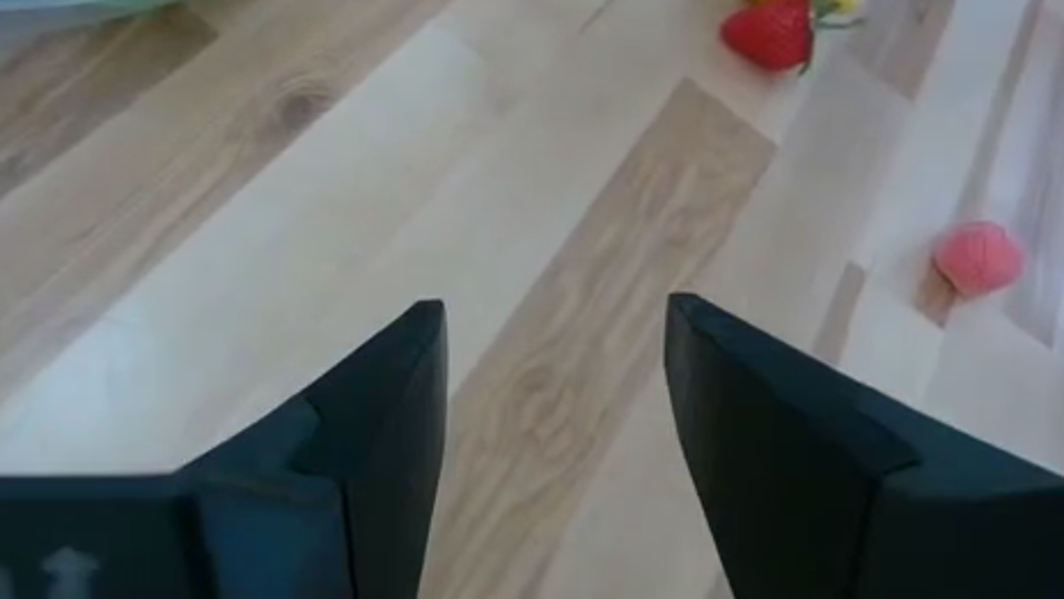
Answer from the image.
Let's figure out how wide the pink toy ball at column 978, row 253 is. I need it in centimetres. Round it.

3 cm

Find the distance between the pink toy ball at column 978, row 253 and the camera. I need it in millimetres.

275 mm

